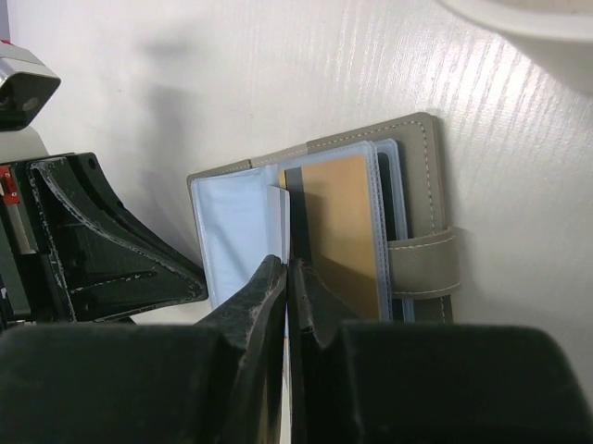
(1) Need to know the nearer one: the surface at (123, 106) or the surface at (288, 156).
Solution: The surface at (288, 156) is nearer.
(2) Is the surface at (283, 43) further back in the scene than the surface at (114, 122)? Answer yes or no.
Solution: No
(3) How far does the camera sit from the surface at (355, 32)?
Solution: Maybe 0.149 m.
